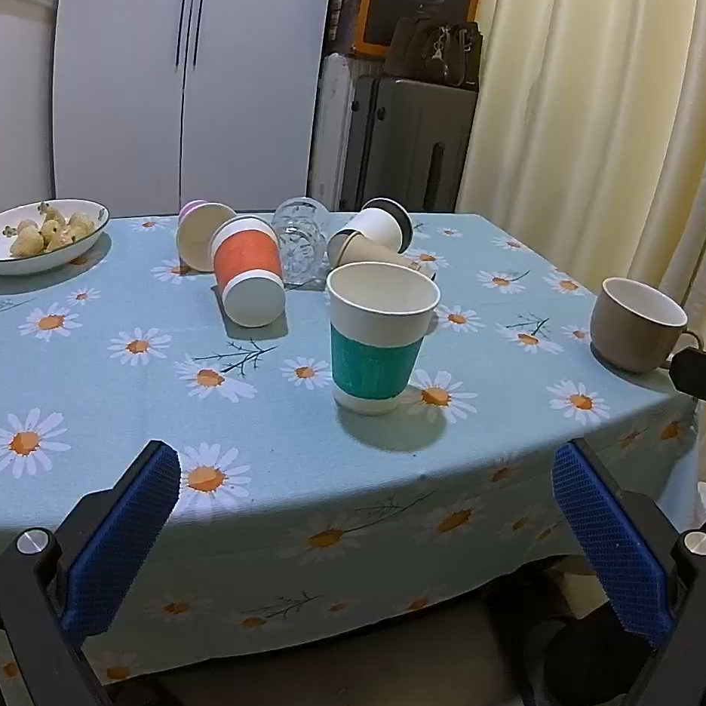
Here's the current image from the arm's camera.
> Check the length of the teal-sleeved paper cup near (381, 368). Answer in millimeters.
105mm
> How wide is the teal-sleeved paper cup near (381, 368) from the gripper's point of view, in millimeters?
61mm
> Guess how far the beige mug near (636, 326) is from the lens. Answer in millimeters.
388mm
